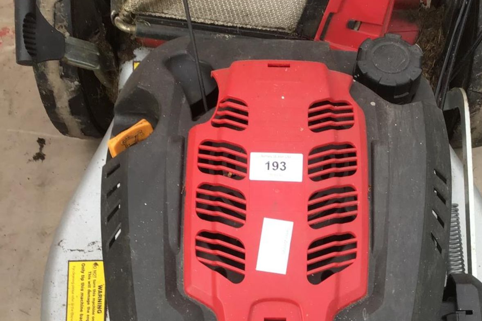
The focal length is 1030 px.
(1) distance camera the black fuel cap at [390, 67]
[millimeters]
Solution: 892mm.
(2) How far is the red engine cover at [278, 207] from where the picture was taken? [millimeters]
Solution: 832mm.
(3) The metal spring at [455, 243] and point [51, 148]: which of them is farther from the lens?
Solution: Point [51, 148].
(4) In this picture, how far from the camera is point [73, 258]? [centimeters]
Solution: 109.9cm.
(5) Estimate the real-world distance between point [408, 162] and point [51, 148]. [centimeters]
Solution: 67.7cm.
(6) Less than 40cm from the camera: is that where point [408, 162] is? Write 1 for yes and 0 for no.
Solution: 0
